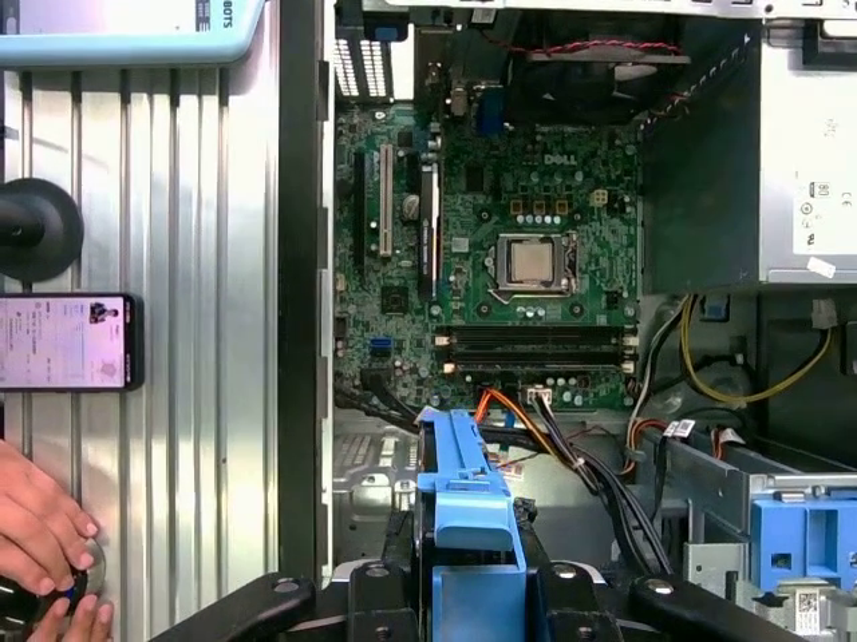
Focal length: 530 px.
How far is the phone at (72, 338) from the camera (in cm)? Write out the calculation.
Real size ≈ 7.8 cm
Opposite edges: (72, 293), (72, 391)
Size in the image = 391 − 293 = 98 px
Depth = focal length × real size / size in the image = 530 × 7.8 / 98 = 42.2 cm
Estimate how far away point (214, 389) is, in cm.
43.5
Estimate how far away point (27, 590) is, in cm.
40.2
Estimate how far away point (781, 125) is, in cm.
28.7
